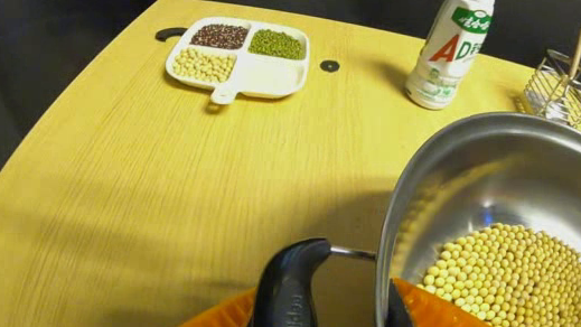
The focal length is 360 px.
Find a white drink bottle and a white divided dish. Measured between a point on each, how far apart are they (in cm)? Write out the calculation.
White drink bottle: pixel (464, 17), depth ≈ 36.1 cm
White divided dish: pixel (264, 75), depth ≈ 39.1 cm
Gap in the image plane ≈ 23.3 cm
Depth gap = 39.1 - 36.1 = 3.0 cm
Total distance = √(gap in the image plane² + depth gap²) = √(23.3² + 3.0²) = 23.5 cm
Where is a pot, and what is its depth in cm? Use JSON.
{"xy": [508, 168], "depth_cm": 23.1}
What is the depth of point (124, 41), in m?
0.401
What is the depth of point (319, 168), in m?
0.323
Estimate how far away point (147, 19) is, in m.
0.461
